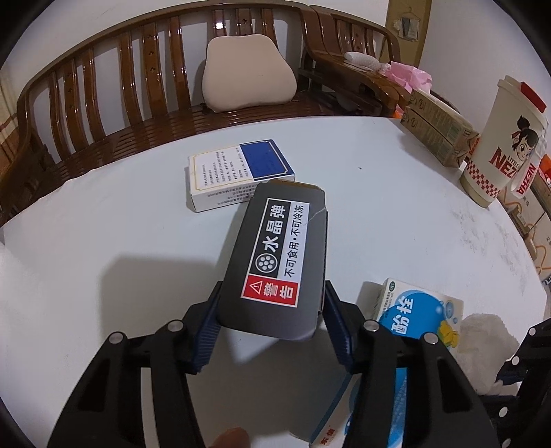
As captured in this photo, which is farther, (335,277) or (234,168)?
(234,168)

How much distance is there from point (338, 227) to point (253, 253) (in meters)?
0.079

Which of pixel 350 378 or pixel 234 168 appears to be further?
pixel 234 168

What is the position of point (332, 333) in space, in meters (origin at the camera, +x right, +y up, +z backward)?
(0.028, -0.049, -0.090)

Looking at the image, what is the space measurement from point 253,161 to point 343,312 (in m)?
0.139

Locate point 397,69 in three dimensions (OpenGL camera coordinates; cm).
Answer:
(62.1, 81.4, -68.6)

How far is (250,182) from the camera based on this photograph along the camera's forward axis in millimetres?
158

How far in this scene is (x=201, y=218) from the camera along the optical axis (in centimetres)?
16.1

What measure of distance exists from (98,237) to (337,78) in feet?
3.291

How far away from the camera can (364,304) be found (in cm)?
12.4

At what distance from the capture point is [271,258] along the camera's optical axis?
0.110m

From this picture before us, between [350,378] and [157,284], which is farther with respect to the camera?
[157,284]

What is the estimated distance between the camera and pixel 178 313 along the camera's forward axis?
117 millimetres

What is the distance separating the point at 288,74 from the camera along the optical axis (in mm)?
756

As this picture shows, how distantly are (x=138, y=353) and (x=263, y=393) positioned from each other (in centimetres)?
7.1

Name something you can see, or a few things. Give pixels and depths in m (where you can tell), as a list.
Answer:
- dark grey box (276, 255): 0.112 m
- blue panel (264, 160): 0.175 m
- white table (103, 241): 0.142 m
- wooden bench (121, 86): 0.631 m
- tall paper cup (503, 145)
- beige cushion (248, 76): 0.704 m

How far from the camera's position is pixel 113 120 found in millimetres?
717

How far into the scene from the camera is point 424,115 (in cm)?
24.0
